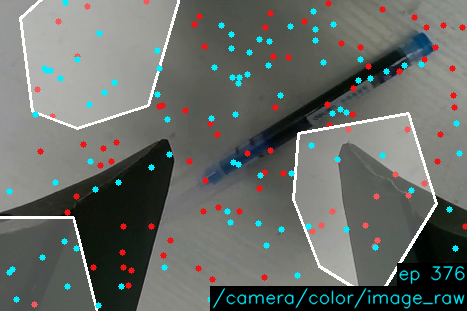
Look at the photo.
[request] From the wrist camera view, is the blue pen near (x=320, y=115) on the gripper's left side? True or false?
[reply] false
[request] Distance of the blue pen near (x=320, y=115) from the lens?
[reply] ~162 mm
